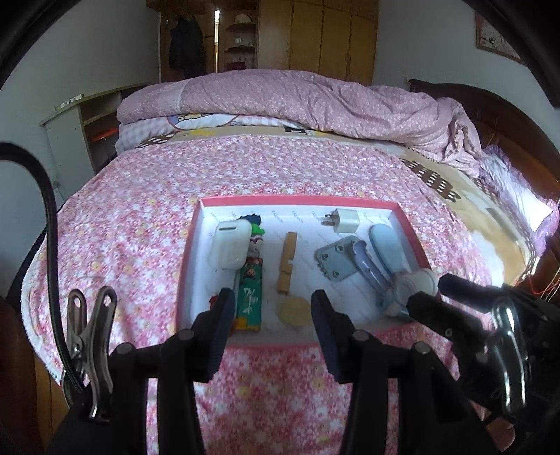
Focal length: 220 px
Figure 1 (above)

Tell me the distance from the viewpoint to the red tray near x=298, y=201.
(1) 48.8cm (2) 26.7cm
(2)
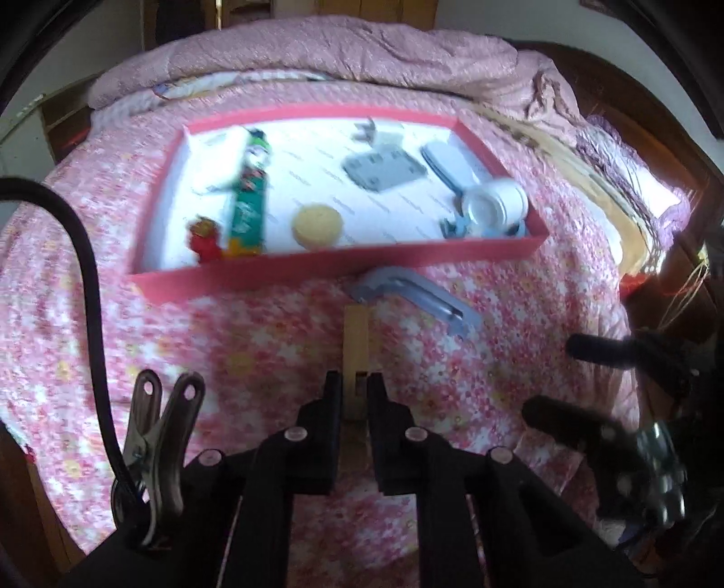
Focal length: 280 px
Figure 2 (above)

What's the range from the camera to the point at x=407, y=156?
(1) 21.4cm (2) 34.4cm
(1)
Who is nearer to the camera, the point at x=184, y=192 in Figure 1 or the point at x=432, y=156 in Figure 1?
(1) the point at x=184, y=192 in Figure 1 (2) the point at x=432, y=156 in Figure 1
(1)
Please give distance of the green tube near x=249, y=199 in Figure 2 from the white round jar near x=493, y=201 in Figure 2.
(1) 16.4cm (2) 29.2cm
(1)
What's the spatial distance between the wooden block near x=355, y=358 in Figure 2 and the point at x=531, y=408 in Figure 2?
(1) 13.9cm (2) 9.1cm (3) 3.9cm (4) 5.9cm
(2)
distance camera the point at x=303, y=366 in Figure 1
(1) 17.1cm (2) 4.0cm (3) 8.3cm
(1)
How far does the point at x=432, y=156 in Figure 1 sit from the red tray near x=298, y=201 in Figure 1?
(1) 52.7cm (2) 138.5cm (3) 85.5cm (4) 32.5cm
(3)
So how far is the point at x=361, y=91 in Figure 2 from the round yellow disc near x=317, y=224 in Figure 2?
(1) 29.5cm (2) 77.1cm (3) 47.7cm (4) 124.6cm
(3)
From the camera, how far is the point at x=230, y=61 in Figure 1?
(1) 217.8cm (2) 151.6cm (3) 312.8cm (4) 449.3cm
(1)
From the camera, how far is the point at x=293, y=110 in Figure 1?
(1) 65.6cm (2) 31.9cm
(1)
